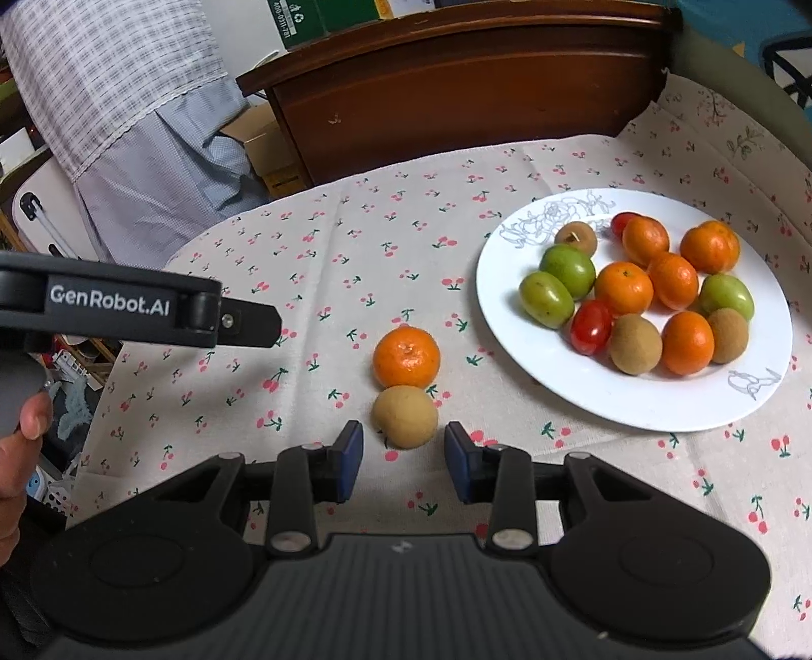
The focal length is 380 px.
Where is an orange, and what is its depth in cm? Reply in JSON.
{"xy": [407, 354], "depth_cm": 17.7}
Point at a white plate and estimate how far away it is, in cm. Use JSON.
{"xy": [714, 397], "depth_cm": 12.6}
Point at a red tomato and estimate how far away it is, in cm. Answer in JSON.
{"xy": [590, 328], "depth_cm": 16.2}
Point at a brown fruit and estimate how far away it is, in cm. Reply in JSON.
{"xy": [576, 234], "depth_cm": 19.8}
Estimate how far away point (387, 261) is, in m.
0.27
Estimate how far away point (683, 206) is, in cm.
21.2
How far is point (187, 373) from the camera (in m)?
0.25
